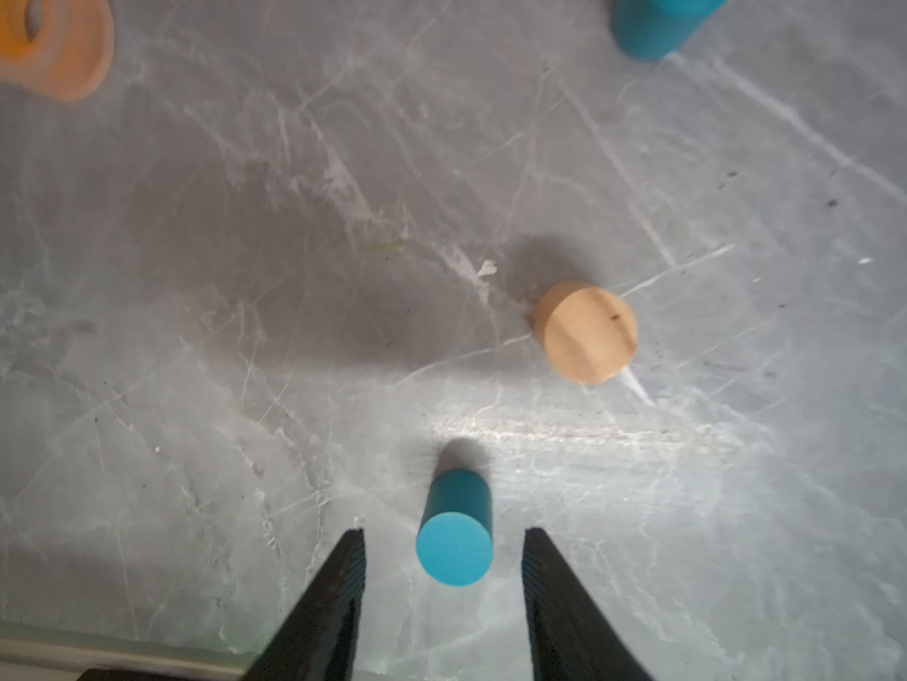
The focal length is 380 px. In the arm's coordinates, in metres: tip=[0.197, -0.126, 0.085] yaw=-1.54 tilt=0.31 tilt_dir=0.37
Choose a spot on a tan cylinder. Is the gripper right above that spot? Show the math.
Tan cylinder: at (585, 331)
Going straight down, the gripper lands at: (458, 425)
Error right in the image ≈ 0.043 m
Error up in the image ≈ 0.046 m
Image right, in the arm's axes = (cos(yaw), sin(yaw)) = (cos(-1.54), sin(-1.54)) = (0.031, -1.000)
Image up, in the arm's axes = (-sin(yaw), cos(yaw)) = (1.000, 0.031)
Move = error right × image right + error up × image up = 0.043 × (0.031, -1.000) + 0.046 × (1.000, 0.031) = (0.047, -0.042) m
Goal = tip + move = (0.197, -0.126) + (0.047, -0.042) = (0.244, -0.168) m
Distance to move = √(0.047² + (-0.042)²) = 0.063 m
Lined up (within 0.02 m)? 0.063 ≥ 0.02, so no
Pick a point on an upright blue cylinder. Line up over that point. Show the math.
Upright blue cylinder: at (453, 543)
Going straight down, the gripper lands at: (458, 425)
Error right in the image ≈ 0.000 m
Error up in the image ≈ -0.033 m
Image right, in the arm's axes = (cos(yaw), sin(yaw)) = (cos(-1.54), sin(-1.54)) = (0.031, -1.000)
Image up, in the arm's axes = (-sin(yaw), cos(yaw)) = (1.000, 0.031)
Move = error right × image right + error up × image up = 0.000 × (0.031, -1.000) + (-0.033) × (1.000, 0.031) = (-0.033, -0.001) m
Goal = tip + move = (0.197, -0.126) + (-0.033, -0.001) = (0.164, -0.127) m
Distance to move = √((-0.033)² + (-0.001)²) = 0.033 m
Already lined up (within 0.02 m)? 0.033 ≥ 0.02, so no
